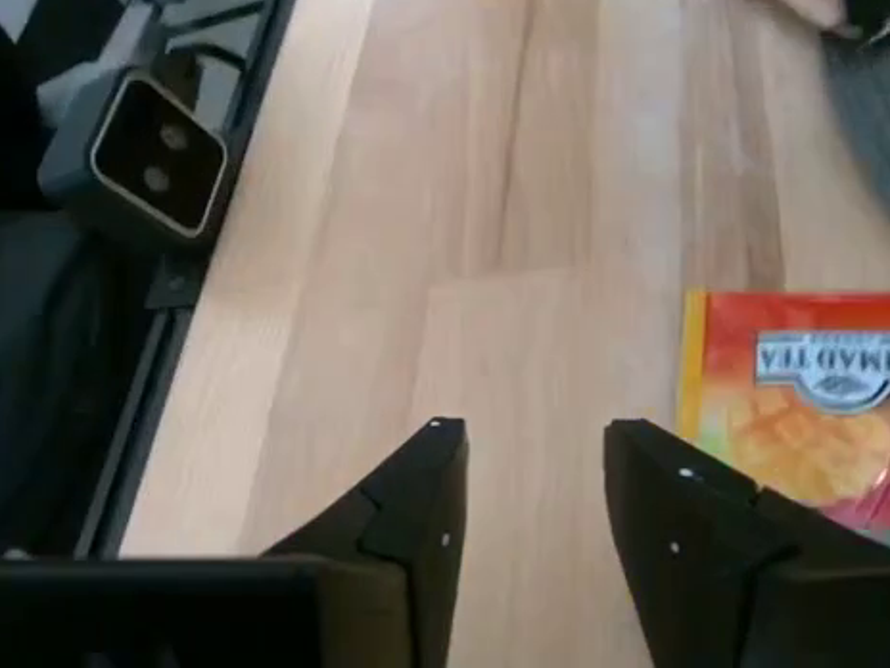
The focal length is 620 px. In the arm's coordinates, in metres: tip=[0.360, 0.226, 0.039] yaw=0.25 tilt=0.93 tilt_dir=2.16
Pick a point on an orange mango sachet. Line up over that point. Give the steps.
Orange mango sachet: pixel (856, 419)
Spot straight below the gripper: (594, 486)
Offset right in the picture ~ 0.056 m
Offset up in the picture ~ 0.007 m
Picture right, in the arm's axes = (cos(yaw), sin(yaw)) = (cos(0.25), sin(0.25)) = (0.969, 0.247)
Picture up, in the arm's axes = (-sin(yaw), cos(yaw)) = (-0.247, 0.969)
Move = offset right * picture right + offset up * picture up = 0.056 * (0.969, 0.247) + 0.007 * (-0.247, 0.969) = (0.053, 0.021) m
Goal = tip + move = (0.360, 0.226) + (0.053, 0.021) = (0.413, 0.247) m
Length of the move = sqrt(0.053**2 + 0.021**2) = 0.057 m
Lined up before the move (within 0.02 m)? 0.057 >= 0.02, so no
